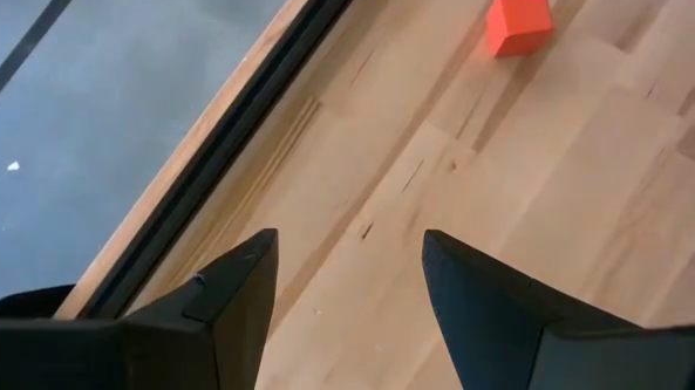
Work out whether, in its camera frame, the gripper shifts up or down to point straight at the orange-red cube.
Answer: up
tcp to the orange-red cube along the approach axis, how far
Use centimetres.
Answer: 16.4 cm
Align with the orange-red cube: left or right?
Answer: right
